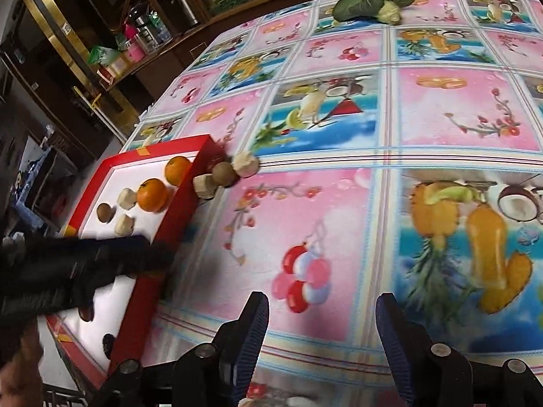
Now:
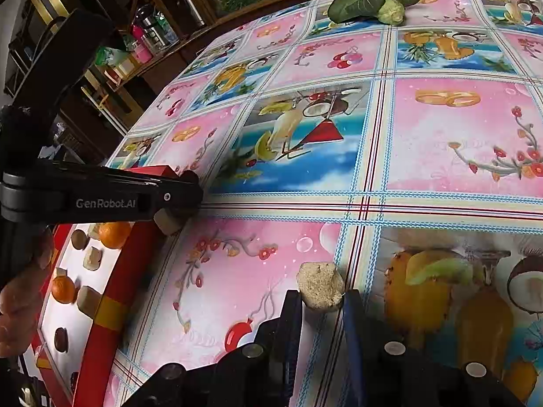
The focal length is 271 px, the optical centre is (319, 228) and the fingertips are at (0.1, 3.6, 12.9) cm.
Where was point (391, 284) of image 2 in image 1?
[415, 204]
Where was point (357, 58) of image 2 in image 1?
[364, 52]
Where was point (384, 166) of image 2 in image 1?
[398, 130]
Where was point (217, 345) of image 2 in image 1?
[275, 268]
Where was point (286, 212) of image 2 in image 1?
[324, 164]
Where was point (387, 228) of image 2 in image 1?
[406, 169]
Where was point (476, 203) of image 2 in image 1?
[469, 152]
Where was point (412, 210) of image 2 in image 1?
[422, 157]
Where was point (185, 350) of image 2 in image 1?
[242, 280]
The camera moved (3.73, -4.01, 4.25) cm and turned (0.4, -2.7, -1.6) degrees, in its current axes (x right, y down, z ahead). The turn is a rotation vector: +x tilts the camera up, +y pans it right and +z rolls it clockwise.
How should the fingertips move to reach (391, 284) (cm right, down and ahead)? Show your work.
In image 1: (415, 204)
Lens distortion: small
Corrected for the turn = (415, 204) rotated by (-0.4, 2.7, 1.6) degrees = (430, 208)
Parallax in y = 208 - 284 = -76 px
Pixels from centre = 208 - 228 = -20 px
Depth = (focal length × move down - pixels from centre × move ahead) / parallax = (271 × (-4.01) - (-20) × 4.25) / (-76) = (-1086.71 - (-85)) / (-76) = -1001.71 / (-76) = 13.2 cm
Right of the camera ≈ 3.7 cm
Down from the camera ≈ 2.9 cm
From the fingertips = (right, down, depth) - fingertips = (3.7, 2.9, 13.2) - (0.1, 3.6, 12.9) = (3.6, -0.7, 0.3) cm
Between the fingers? maybe
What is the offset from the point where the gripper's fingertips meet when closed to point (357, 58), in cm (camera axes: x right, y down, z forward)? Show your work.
In image 1: (364, 52)
Lens distortion: too large to triangulate
Estimated depth ≈ 25.5 cm
Right of the camera ≈ 4.2 cm
Down from the camera ≈ -18.8 cm
From the fingertips = (right, down, depth) - fingertips = (4.2, -18.8, 25.5) - (0.1, 3.6, 12.9) = (4.1, -22.4, 12.6) cm
Between the fingers? no
